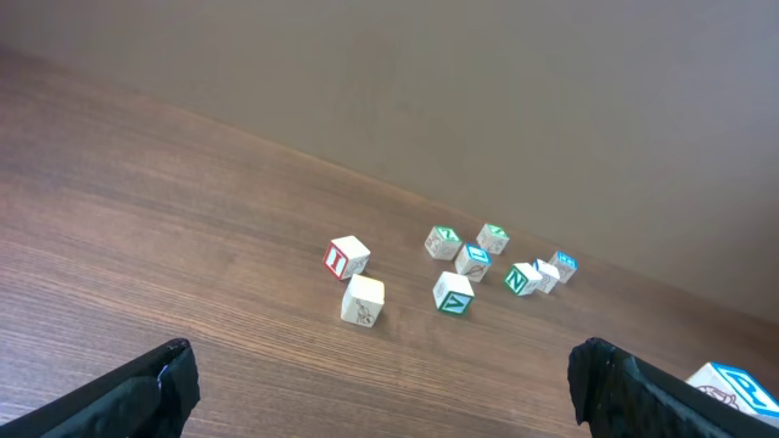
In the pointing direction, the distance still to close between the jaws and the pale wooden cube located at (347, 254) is 25.4 cm.
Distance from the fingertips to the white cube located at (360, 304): 24.6 cm.
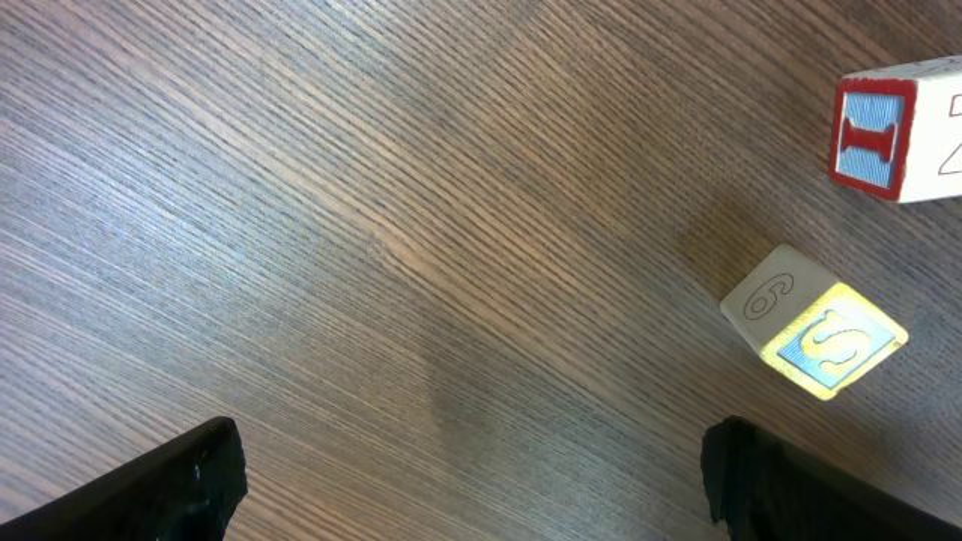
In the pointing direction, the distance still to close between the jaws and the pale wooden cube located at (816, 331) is 4.3 cm.
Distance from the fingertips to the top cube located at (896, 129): 12.5 cm.
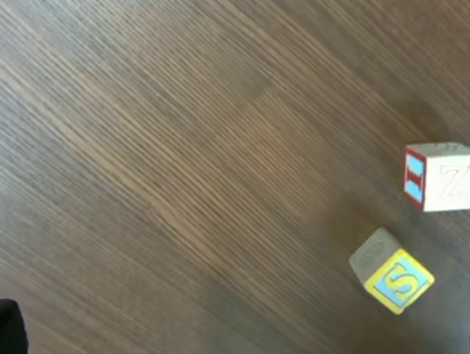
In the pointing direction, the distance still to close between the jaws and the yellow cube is 12.9 cm.
